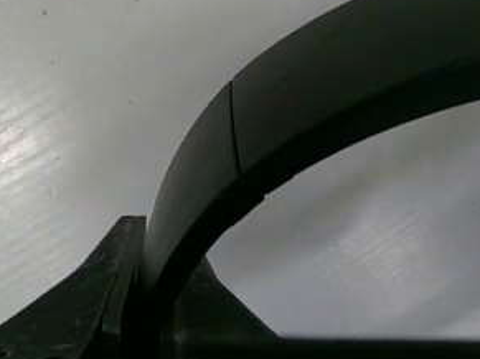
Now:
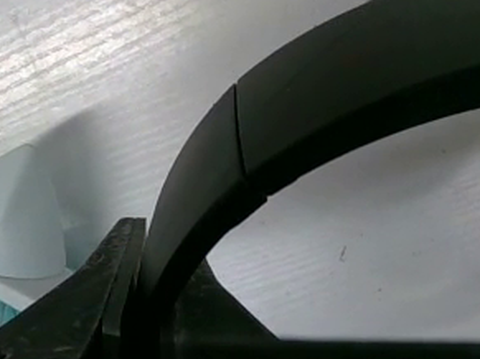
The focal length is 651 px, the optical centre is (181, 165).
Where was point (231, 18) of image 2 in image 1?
[47, 107]
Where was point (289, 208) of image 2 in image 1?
hidden
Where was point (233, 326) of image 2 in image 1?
on the gripper
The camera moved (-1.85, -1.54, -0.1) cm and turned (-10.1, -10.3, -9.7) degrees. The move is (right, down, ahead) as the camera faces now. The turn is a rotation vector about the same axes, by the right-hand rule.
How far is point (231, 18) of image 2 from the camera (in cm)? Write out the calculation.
In image 1: (47, 107)
Lens distortion: small
Without the rotation = (47, 107) rotated by (10.1, 10.3, 9.7) degrees = (185, -22)
Shift in x = 185 - 231 = -46 px
Pixels from centre = 185 - 181 = 4 px
Depth = (focal length * move right - pixels from centre * move ahead) / shift = (651 * (-1.85) - 4 * (-0.1)) / (-46) = (-1204.35 - (-0.4)) / (-46) = -1203.95 / (-46) = 26.2 cm
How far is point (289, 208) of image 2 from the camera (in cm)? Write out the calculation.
In image 1: hidden, so can't triangulate
Depth by eye ~ 27.4 cm
